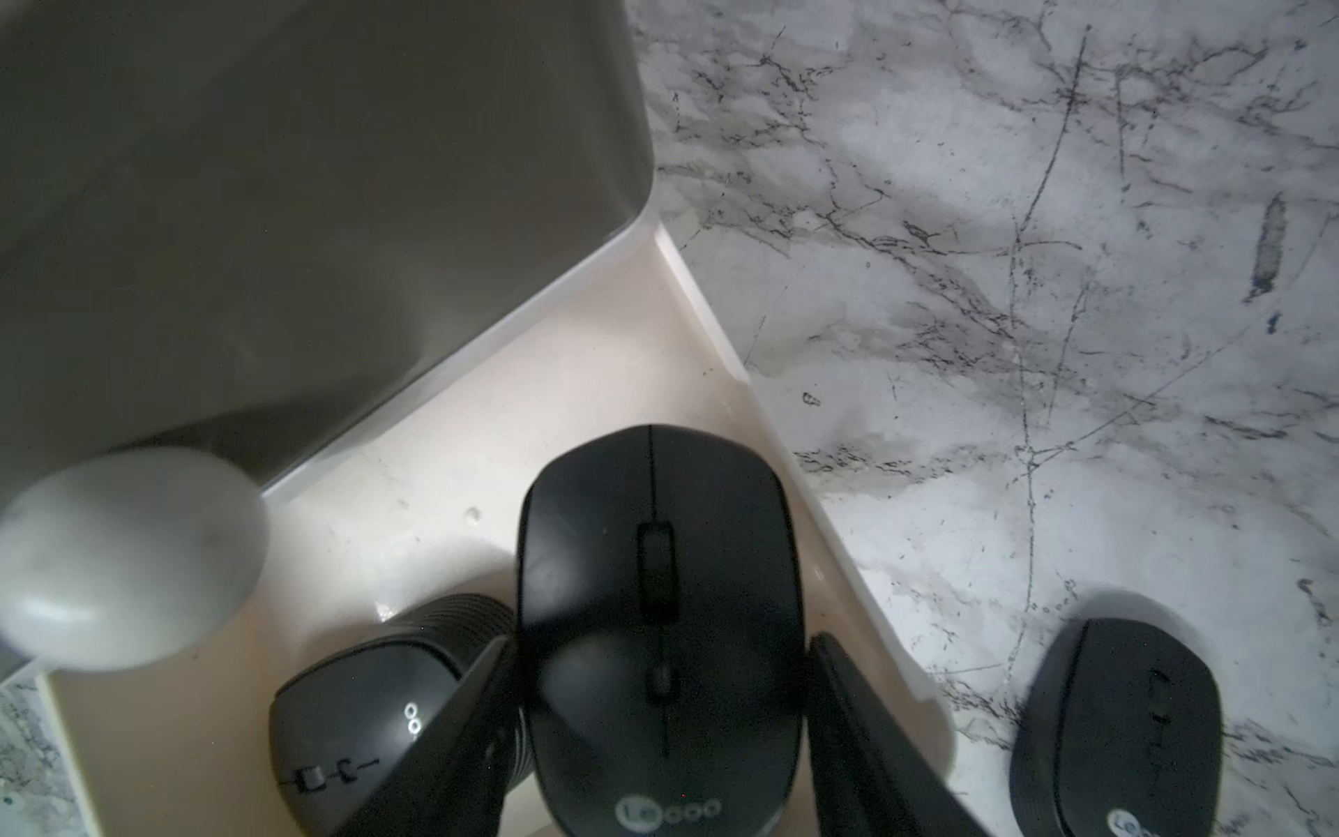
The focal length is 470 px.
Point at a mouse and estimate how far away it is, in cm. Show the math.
Location: (657, 565)
Edge pixels: (517, 633), (804, 628)
Size in the image = sqrt((804 - 517)^2 + (633 - 628)^2) = 287 px
Real size: about 5.2 cm
Depth = focal length * real size / size in the image = 470 * 5.2 / 287 = 8.5 cm
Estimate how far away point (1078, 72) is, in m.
0.23
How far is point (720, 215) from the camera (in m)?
0.24
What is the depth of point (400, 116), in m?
0.06
